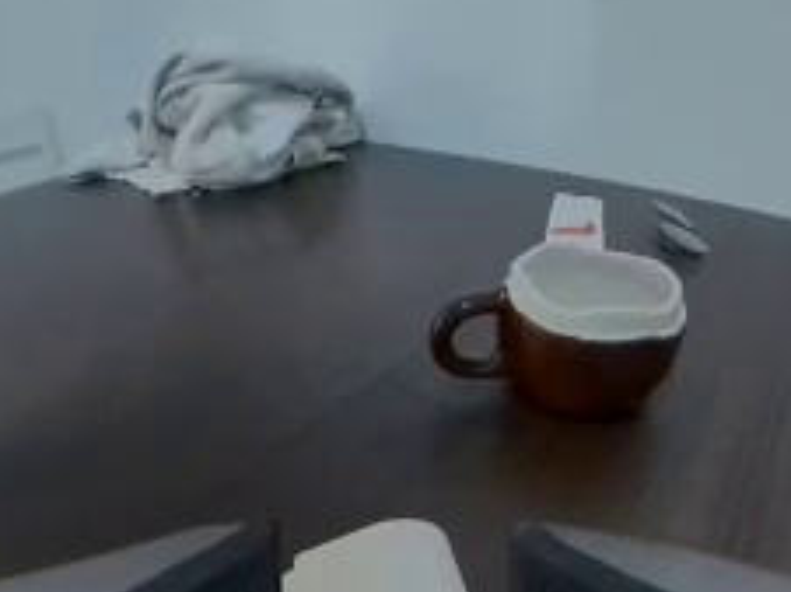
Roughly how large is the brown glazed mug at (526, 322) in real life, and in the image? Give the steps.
Physical span ≈ 12.4 cm
Endpoints: (446, 308), (677, 350)
Apparent span = √((677 - 446)² + (350 - 308)²) = 235 px
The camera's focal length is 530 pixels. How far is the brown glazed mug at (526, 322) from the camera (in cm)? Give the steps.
Depth = focal length · physical span / apparent span = 530 · 12.4 / 235 = 28.0 cm
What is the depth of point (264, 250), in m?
0.54
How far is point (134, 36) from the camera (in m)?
1.52
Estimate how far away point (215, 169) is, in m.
0.71
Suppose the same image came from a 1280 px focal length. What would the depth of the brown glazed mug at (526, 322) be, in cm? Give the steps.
Depth = focal length · physical span / apparent span = 1280 · 12.4 / 235 = 67.5 cm
